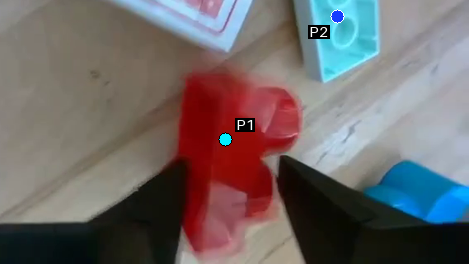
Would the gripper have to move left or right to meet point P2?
Right.
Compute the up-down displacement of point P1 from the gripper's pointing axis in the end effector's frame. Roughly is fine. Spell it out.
Two centimetres up.
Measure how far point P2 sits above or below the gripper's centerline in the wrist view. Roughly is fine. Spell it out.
Six centimetres up.
